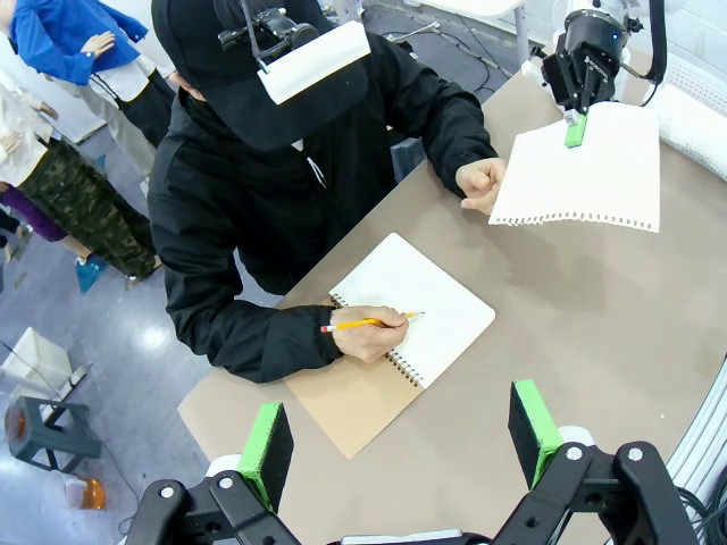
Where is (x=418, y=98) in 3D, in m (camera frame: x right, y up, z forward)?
(0.097, 0.307, 0.655)

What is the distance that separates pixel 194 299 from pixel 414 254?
1.116 feet

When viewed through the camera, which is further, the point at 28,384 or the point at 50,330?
the point at 50,330

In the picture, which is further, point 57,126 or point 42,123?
point 57,126

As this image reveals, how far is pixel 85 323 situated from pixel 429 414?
2229mm

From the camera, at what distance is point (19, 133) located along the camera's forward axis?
1.095 m

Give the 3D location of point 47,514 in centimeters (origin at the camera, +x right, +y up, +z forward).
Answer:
(-177.1, -133.5, 152.3)

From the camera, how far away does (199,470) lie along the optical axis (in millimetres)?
1458

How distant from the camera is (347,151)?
650 mm

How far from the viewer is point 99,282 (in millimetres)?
2089

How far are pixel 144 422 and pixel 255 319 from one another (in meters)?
1.451

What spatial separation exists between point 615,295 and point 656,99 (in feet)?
1.466

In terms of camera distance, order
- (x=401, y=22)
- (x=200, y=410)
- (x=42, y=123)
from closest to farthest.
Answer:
(x=200, y=410) → (x=42, y=123) → (x=401, y=22)

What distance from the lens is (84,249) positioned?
1.974 meters

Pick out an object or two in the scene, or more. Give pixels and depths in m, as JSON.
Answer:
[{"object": "open spiral notebook", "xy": [437, 298], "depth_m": 0.581}, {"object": "pencil", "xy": [369, 321], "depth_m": 0.521}]

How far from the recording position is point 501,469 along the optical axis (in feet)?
1.509

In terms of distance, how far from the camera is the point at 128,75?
1327mm

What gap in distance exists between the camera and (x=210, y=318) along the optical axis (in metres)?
0.599
